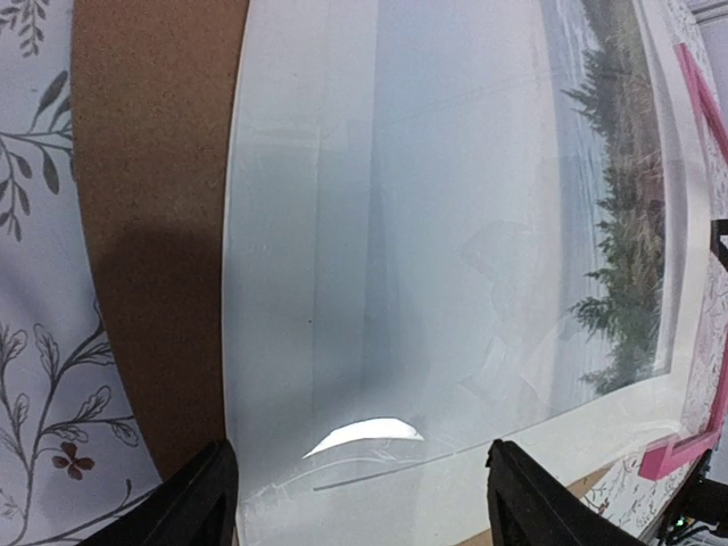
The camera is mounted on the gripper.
depth at the surface at (312,170) (cm): 10.9
the surface at (74,142)/the surface at (421,40) farther from lens: surface at (421,40)
distance from camera to the surface at (456,431) (cm): 13.4
direct distance the surface at (74,142)–the surface at (538,116) (cm): 17.3
the surface at (585,54) z-depth (cm): 17.4
the surface at (302,290) observed depth (cm): 10.8
the surface at (538,116) depth estimate (cm): 15.1
